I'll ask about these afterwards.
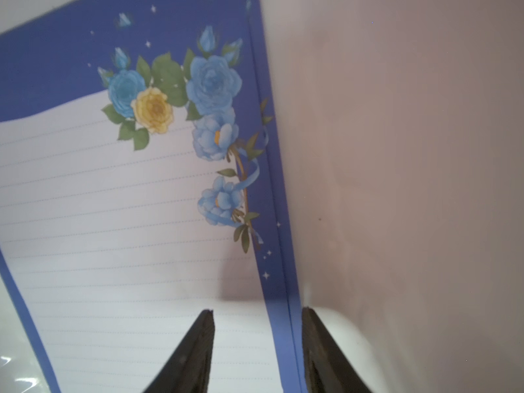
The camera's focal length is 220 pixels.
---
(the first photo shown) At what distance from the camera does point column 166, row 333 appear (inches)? approx. 4.9 inches
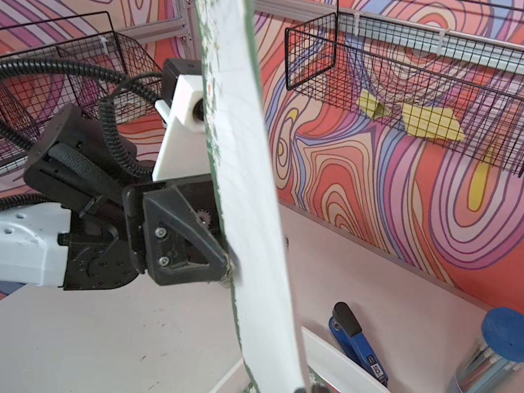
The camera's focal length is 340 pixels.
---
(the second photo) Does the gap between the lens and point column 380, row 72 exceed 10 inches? yes
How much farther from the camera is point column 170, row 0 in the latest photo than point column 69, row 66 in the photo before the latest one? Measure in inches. 30.1 inches
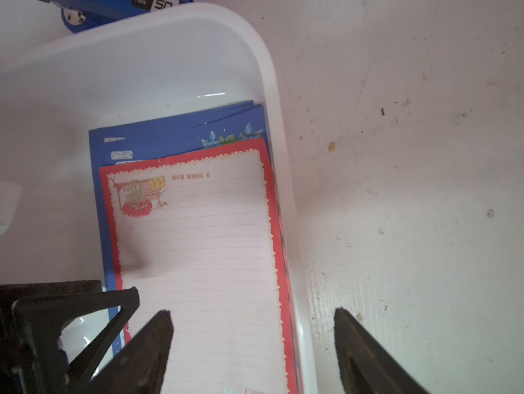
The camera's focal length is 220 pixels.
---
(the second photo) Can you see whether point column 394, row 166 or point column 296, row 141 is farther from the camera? point column 296, row 141
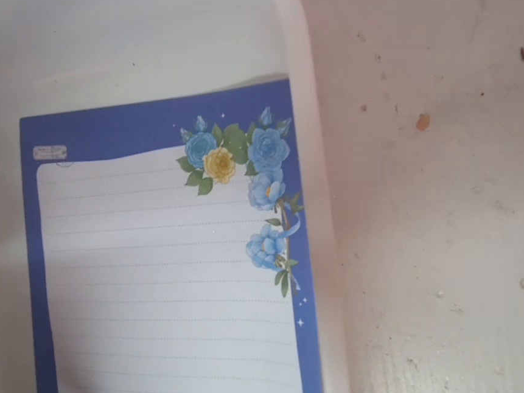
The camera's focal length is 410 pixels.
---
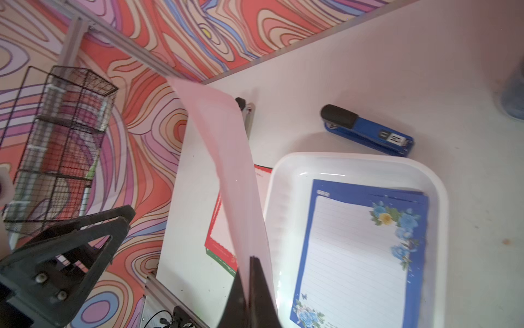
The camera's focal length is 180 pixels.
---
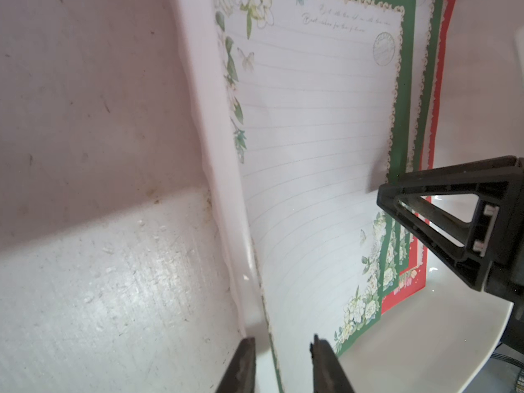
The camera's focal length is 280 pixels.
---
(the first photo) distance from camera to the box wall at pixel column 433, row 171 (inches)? approx. 3.3 inches
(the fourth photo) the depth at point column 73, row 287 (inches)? approx. 9.4 inches
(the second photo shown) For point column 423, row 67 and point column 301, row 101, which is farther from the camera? point column 301, row 101
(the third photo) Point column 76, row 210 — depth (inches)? approx. 8.8 inches
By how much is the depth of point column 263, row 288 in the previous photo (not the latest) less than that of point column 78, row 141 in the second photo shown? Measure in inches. 9.3 inches
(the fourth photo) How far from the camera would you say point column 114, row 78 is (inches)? approx. 8.9 inches
